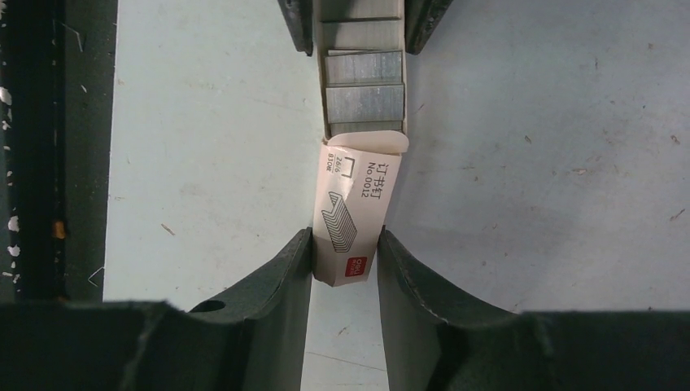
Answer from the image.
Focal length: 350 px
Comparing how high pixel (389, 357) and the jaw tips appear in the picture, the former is lower.
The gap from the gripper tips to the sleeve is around 0.026 m.
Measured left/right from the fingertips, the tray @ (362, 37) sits 0.006 m right.
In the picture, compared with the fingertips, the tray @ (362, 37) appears higher.
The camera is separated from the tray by 0.115 m.
